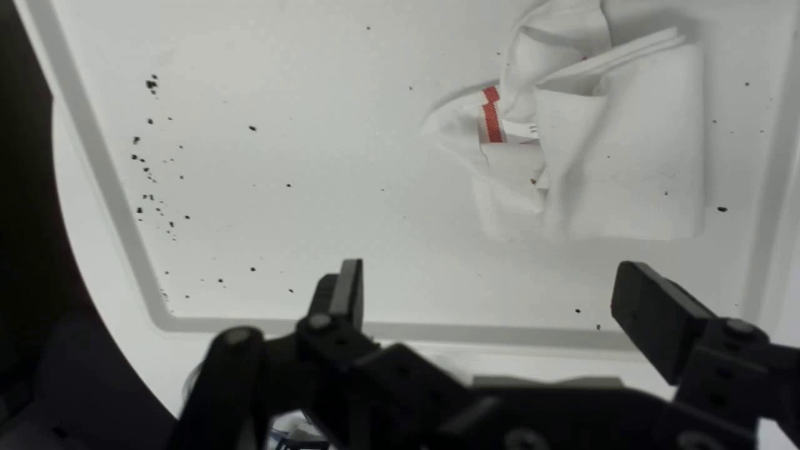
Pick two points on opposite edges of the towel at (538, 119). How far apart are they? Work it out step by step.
Real size: about 21.3 cm
Edge pixels: (425, 120), (702, 119)
Size in pixels = sqrt((702 - 425)^2 + (120 - 119)^2) = 277 px
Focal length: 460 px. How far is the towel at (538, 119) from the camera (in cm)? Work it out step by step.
Depth = focal length * real size / size in pixels = 460 * 21.3 / 277 = 35.4 cm
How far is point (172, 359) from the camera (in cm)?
62.6
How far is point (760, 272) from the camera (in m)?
0.389
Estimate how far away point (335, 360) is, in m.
0.101
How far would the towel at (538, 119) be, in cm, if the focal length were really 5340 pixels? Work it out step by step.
Depth = focal length * real size / size in pixels = 5340 * 21.3 / 277 = 410.6 cm
